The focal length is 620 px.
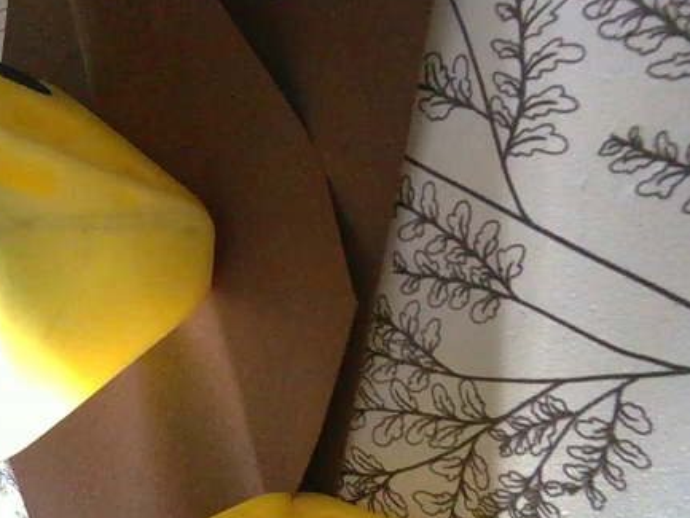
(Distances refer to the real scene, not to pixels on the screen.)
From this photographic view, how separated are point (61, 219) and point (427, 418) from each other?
5.0cm

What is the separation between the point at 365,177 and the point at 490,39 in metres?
0.021

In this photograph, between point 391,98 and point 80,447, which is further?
point 80,447

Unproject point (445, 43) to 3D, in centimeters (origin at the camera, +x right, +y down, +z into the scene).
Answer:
(1.1, -2.4, 7.2)

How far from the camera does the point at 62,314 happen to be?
7.1 centimetres

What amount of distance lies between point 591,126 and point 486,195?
13mm

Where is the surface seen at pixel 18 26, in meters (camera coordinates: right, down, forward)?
(-0.064, -0.045, 0.117)

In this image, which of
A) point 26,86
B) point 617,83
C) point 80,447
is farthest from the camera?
point 80,447

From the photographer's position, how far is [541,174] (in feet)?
0.224

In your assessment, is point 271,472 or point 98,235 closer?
point 98,235

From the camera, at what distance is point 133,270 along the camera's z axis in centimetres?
7.7

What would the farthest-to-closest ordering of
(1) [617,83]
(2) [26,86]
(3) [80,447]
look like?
(3) [80,447], (2) [26,86], (1) [617,83]

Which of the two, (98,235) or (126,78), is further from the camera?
(126,78)

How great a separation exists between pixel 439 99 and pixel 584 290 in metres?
0.027

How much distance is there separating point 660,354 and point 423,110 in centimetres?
3.6

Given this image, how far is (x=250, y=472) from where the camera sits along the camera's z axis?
9.5 cm

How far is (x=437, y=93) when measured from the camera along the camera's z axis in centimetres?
7.3

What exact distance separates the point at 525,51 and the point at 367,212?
25 mm

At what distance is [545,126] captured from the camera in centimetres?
6.7

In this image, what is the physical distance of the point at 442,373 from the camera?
0.077 meters

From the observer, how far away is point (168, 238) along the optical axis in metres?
0.081

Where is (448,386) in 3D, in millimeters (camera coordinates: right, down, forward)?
(12, 16, 77)

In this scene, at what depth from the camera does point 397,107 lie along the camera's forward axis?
7.5 centimetres
